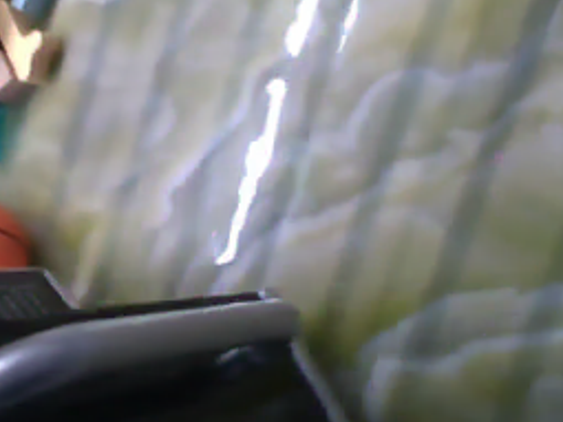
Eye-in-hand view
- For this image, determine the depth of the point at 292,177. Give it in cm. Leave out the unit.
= 44.5
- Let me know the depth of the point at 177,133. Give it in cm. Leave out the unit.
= 47.2
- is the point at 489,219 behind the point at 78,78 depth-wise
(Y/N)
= N
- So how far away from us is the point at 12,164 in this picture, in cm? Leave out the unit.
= 51.8
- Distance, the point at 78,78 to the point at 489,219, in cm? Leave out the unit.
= 21.8
